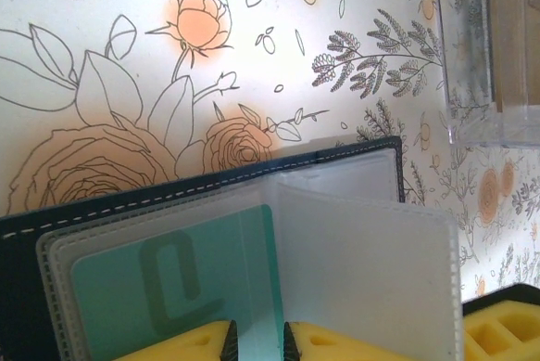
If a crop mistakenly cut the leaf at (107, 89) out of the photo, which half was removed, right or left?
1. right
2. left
2

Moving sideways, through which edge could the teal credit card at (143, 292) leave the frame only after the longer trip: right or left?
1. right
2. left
1

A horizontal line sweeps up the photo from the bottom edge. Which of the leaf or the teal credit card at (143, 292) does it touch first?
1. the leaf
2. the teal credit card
2

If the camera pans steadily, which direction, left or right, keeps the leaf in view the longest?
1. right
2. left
2

